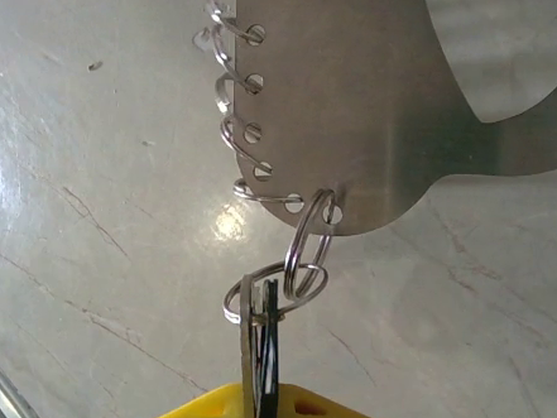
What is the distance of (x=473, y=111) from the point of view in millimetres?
108

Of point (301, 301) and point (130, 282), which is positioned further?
point (130, 282)

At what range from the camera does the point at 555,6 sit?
0.099m

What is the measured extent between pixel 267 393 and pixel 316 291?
5.6 centimetres

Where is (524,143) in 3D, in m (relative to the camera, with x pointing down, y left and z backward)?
(-0.014, -0.051, -0.105)

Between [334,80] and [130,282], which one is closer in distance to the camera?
[334,80]

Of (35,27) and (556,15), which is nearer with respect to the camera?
(556,15)

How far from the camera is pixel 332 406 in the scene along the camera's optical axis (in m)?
0.081

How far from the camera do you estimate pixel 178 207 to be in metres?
0.144

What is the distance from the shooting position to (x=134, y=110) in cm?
14.4

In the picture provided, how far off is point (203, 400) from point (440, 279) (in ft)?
0.210

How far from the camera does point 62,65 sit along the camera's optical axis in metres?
0.151

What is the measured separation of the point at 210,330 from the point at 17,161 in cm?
9.0

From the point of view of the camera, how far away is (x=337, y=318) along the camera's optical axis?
13.1cm

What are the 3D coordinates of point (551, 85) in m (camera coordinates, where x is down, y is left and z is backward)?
(-0.025, -0.054, -0.102)

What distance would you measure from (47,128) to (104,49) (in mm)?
35

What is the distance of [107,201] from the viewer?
155 mm

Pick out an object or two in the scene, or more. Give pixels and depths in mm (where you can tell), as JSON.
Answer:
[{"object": "small ring", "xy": [250, 293]}, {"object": "small flat silver-grey key", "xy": [264, 347], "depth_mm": 78}, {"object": "end ring", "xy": [307, 255]}]
